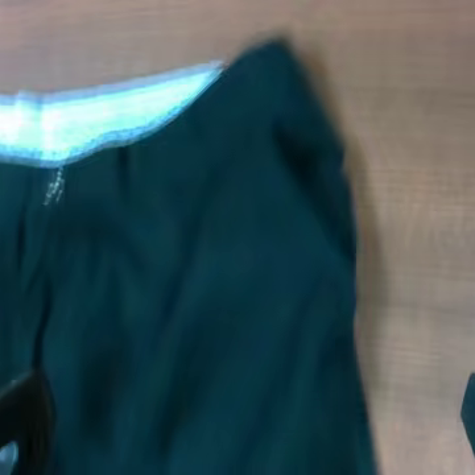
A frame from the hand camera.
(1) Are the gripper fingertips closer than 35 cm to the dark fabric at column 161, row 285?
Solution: yes
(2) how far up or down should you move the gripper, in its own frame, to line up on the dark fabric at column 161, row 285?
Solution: 7.3 cm down
